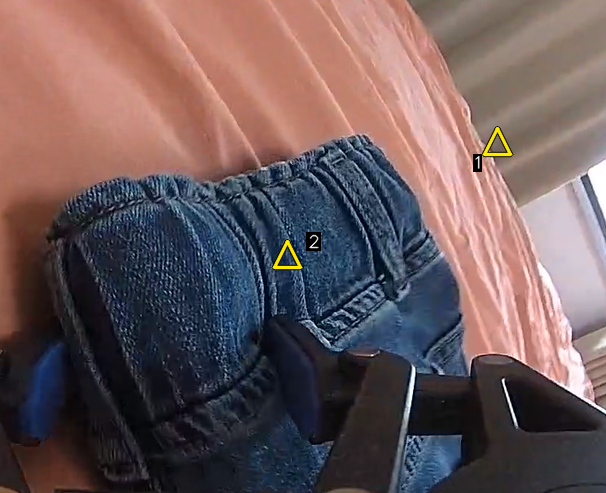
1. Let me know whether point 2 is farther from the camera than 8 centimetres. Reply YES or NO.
YES
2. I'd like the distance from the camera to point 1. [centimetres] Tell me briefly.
Somewhere near 144.5 centimetres.
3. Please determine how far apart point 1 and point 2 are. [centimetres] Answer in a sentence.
I get 141.4 centimetres.
